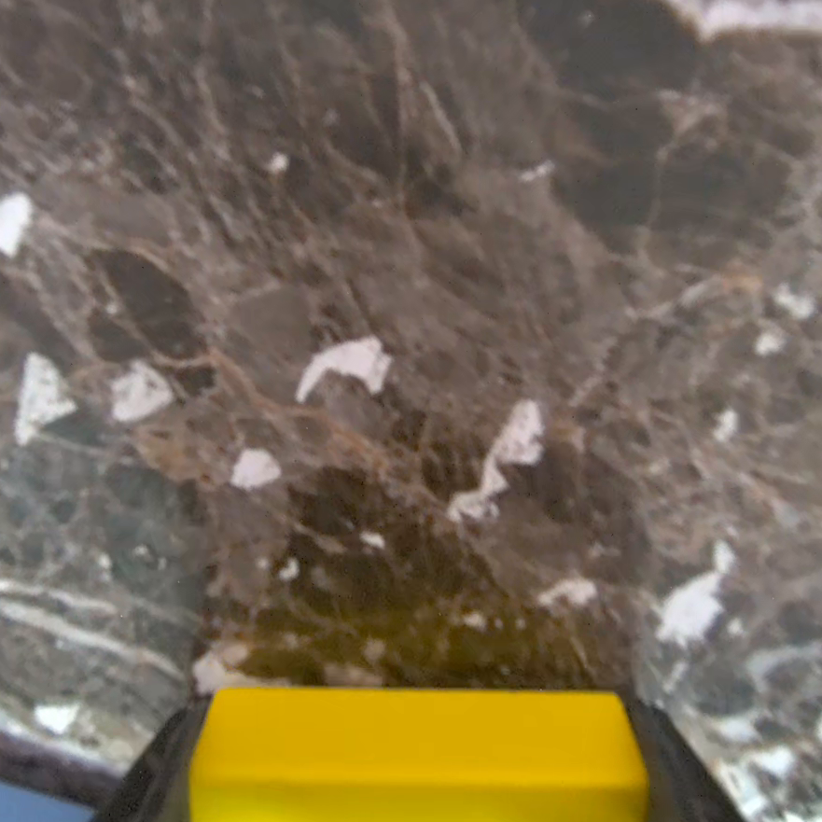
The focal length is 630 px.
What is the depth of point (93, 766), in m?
0.100
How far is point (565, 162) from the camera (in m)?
0.075
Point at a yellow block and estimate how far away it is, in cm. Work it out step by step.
Position in the image: (393, 817)
Edges: (191, 818), (645, 819)
Size in the image = √((645 − 191)² + (819 − 818)²) = 454 px
Physical size ≈ 5.8 cm
Depth = focal length × physical size ÷ size in the image = 630 × 5.8 ÷ 454 = 8.0 cm
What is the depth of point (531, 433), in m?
0.085
